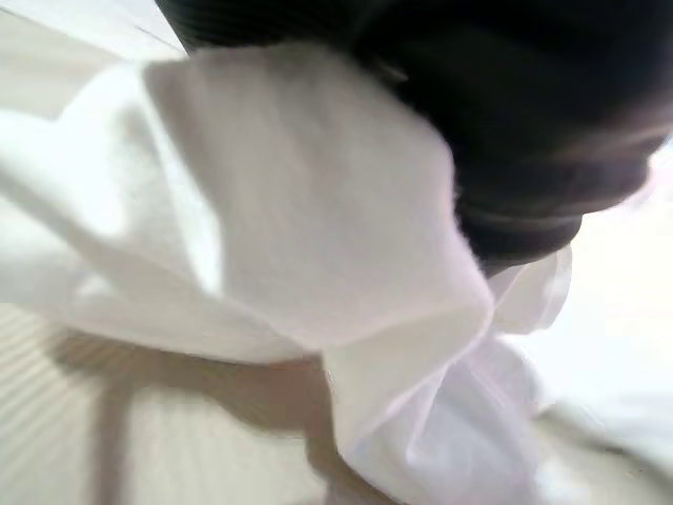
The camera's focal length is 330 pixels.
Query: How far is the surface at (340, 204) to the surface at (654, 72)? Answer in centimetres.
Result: Approx. 4.6 cm.
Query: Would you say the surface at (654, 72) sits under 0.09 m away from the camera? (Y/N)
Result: Y.
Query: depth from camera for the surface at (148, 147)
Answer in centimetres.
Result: Approx. 6.1 cm.
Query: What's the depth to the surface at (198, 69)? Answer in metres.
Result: Approx. 0.061 m.
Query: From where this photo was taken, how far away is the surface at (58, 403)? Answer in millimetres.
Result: Approx. 67 mm.
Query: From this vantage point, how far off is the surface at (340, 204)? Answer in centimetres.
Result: Approx. 6.1 cm.
